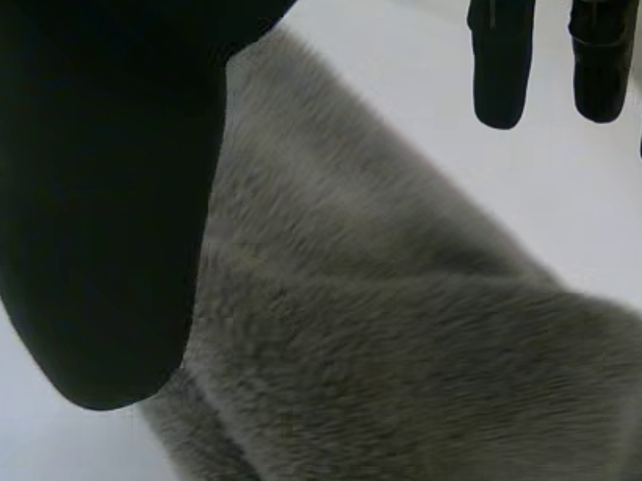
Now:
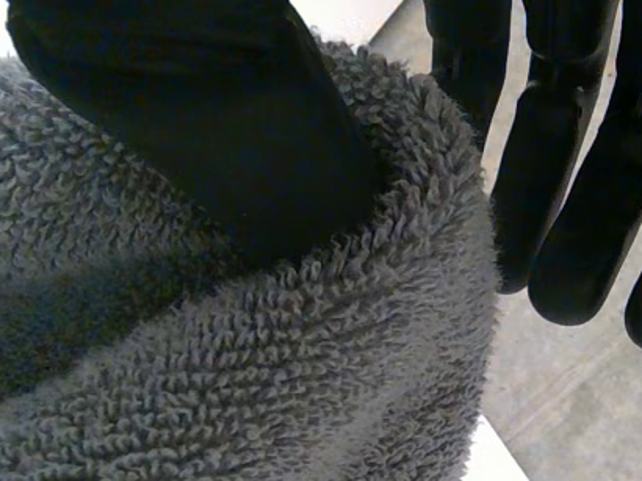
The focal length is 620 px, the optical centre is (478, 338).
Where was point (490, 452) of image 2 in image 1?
out of view
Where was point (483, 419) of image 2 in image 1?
out of view
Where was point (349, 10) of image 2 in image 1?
out of view
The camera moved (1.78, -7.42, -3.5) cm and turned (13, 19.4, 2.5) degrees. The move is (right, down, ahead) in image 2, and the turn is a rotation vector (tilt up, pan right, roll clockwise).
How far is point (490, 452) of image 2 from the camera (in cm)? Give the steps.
Match in image 1: out of view, so can't triangulate
Estimated depth ~ 67.9 cm
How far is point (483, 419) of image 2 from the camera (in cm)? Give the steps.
Match in image 1: out of view, so can't triangulate
Estimated depth ~ 73.1 cm
